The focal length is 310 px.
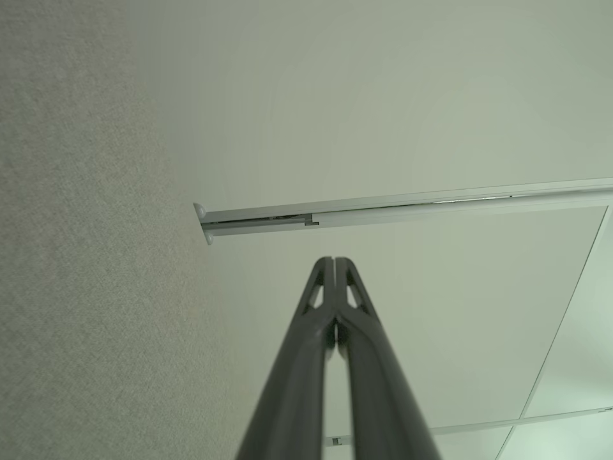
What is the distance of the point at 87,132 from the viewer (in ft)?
0.760

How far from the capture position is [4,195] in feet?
0.540

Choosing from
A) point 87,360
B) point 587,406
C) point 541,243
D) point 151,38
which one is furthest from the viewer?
point 587,406

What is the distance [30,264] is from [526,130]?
0.845 meters

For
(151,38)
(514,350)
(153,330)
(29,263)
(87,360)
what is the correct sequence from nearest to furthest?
1. (29,263)
2. (87,360)
3. (153,330)
4. (151,38)
5. (514,350)

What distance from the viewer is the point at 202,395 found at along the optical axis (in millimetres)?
334

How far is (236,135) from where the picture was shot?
2.258 ft

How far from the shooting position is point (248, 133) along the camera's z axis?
0.685 meters

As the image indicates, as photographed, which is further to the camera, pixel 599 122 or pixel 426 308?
pixel 426 308

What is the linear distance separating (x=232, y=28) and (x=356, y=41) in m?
0.231

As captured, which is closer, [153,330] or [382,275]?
[153,330]

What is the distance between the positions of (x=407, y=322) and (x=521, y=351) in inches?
18.41

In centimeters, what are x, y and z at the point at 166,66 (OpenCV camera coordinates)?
(-26.3, -31.1, 62.9)

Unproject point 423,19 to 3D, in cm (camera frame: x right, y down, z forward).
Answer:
(22.0, -39.9, 57.4)

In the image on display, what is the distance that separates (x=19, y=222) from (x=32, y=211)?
0.41 inches

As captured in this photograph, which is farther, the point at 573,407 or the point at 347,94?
the point at 573,407

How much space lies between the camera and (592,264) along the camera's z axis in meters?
0.810

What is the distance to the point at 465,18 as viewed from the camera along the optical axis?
0.569 metres

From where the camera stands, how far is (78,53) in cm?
23.5

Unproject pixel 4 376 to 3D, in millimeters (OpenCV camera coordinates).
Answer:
(-140, 68, 149)

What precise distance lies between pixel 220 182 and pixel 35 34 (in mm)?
542

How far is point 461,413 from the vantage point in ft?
3.802

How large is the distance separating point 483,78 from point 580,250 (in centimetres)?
59.3
